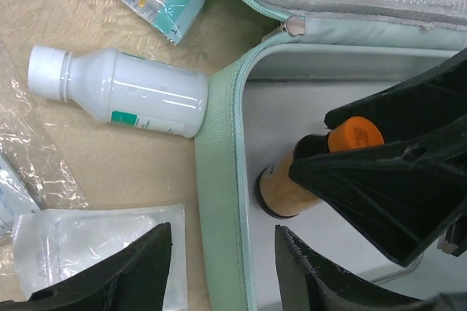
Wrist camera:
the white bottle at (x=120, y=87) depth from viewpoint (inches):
7.0
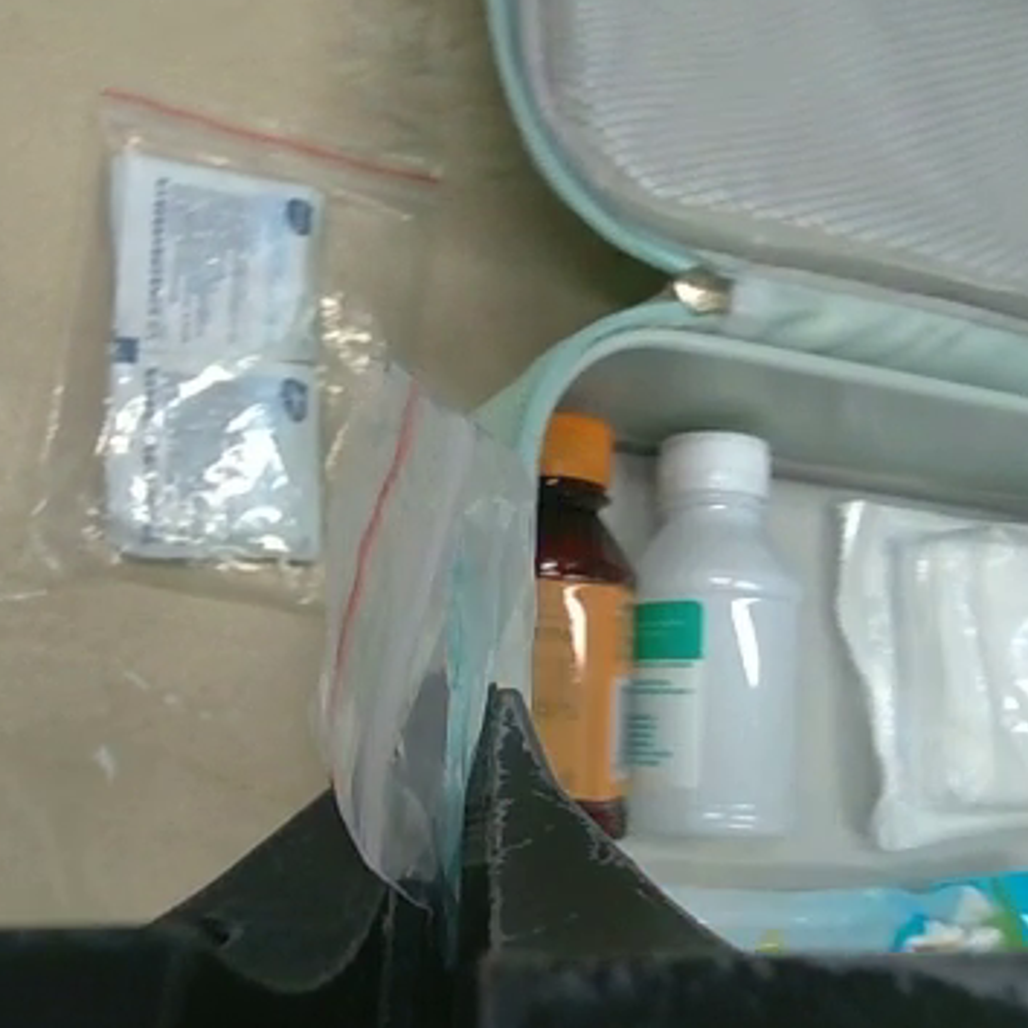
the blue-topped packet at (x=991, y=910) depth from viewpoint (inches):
12.6
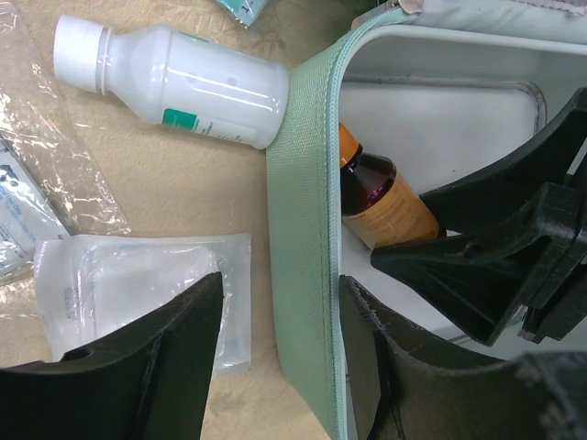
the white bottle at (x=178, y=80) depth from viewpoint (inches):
6.1
